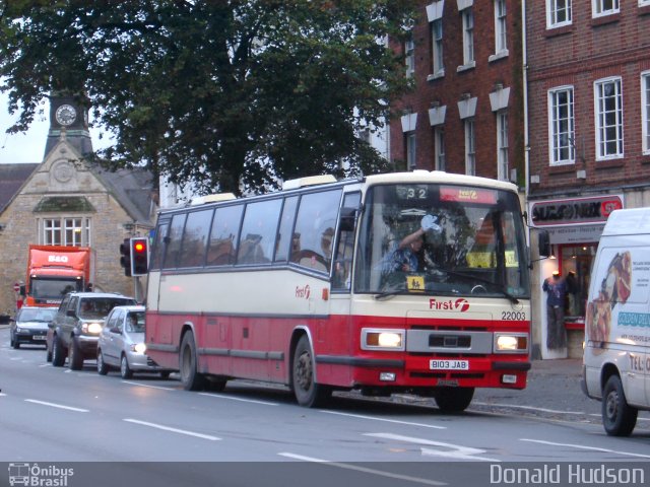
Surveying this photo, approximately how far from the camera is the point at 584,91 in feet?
106

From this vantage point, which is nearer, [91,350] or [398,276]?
[398,276]

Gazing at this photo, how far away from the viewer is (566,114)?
33062mm

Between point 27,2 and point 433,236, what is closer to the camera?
point 433,236

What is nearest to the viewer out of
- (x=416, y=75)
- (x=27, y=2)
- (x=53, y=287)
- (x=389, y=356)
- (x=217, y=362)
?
(x=389, y=356)

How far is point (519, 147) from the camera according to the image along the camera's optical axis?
113 feet

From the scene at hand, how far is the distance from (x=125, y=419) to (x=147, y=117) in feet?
52.9

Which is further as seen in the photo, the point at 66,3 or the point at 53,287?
the point at 53,287

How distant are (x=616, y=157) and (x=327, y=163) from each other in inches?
340

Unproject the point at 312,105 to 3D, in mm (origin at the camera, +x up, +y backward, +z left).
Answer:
(3432, -34875, 314)

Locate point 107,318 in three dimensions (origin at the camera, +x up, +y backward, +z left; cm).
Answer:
(-175, -3306, 511)

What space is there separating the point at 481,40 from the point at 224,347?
50.8 feet

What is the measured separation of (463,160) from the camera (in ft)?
121

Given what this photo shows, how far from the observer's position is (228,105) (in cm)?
3419

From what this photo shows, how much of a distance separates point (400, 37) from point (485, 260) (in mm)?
17450

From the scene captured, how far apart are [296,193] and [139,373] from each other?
39.3 feet

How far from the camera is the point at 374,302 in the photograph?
61.2 feet

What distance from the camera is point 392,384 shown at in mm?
18703

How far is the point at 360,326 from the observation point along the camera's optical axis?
736 inches

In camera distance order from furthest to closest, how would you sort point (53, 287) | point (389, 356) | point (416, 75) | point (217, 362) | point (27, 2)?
1. point (53, 287)
2. point (416, 75)
3. point (27, 2)
4. point (217, 362)
5. point (389, 356)

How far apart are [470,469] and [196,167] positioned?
2569cm

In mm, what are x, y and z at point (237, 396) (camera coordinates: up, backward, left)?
(-2612, -24078, 1501)

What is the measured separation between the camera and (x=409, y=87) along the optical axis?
35562mm
